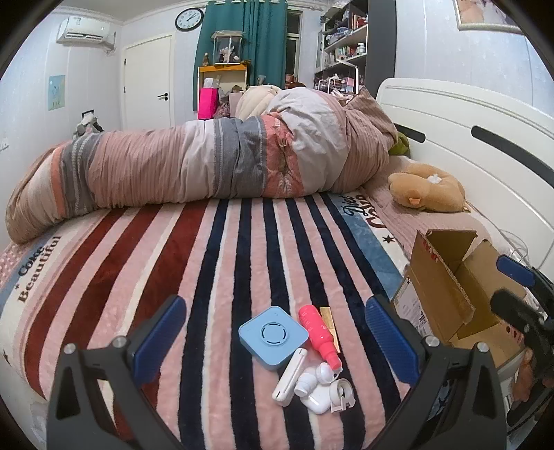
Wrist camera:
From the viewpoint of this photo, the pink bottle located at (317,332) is 27.6 cm away.
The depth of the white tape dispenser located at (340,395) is 21.1 cm.
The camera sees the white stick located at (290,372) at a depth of 22.9 cm.
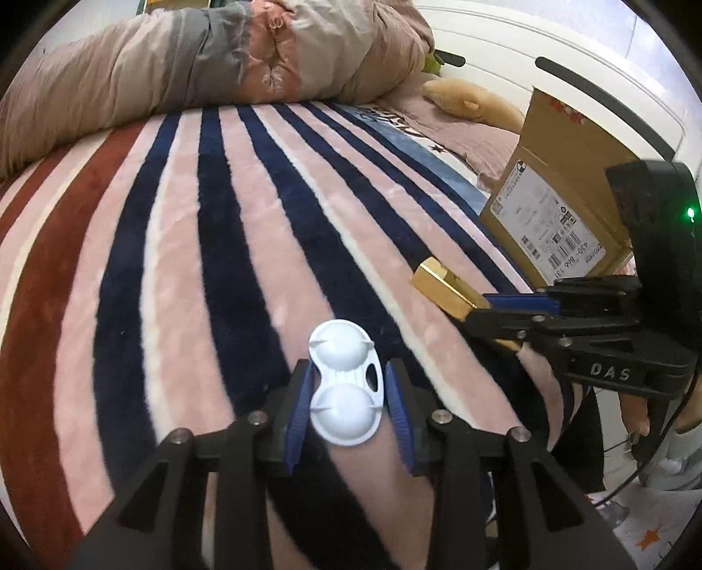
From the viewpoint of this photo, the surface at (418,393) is 9.6 cm away.
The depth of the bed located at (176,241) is 15.0 cm.
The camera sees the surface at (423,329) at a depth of 15.9 cm.
